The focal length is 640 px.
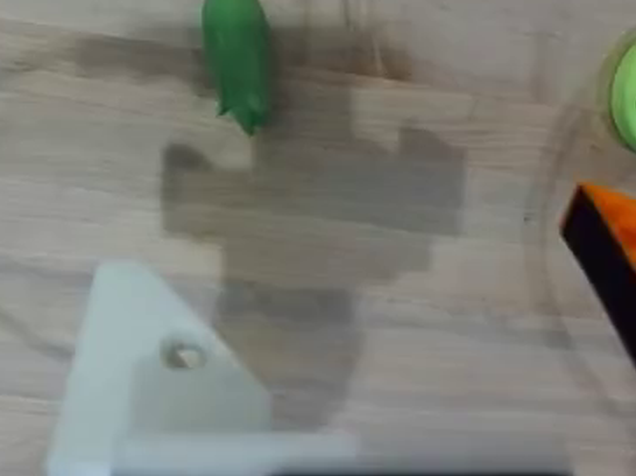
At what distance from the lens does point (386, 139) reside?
16.15 inches

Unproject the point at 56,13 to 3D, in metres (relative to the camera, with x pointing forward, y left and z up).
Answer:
(0.368, 0.157, 0.135)

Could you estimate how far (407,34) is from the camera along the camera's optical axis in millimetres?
407

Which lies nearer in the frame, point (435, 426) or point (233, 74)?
point (233, 74)

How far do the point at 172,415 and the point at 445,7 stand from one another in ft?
1.175

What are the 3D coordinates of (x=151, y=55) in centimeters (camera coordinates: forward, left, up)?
(38.0, 10.2, 11.2)

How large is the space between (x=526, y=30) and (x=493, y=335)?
0.199 metres

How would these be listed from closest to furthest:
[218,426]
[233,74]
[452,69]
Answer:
[218,426] → [233,74] → [452,69]

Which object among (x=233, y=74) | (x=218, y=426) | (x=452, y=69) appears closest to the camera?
(x=218, y=426)

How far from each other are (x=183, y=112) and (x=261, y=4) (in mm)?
83

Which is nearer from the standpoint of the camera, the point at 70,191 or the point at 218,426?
the point at 218,426

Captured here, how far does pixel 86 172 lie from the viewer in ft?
1.244

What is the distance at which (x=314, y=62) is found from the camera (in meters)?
0.398

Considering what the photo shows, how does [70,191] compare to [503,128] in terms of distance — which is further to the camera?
[503,128]

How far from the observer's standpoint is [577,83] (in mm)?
428

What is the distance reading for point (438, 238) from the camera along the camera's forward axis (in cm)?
42.2

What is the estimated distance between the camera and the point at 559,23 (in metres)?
0.423

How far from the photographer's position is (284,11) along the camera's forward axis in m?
0.392

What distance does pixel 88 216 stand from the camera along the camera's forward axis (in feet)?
1.253

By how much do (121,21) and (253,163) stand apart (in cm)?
11.7

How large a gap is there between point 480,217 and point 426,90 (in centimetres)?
9.0

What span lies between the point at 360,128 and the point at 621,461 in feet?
0.942

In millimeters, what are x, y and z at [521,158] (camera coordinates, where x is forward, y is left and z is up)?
(426, -132, 52)
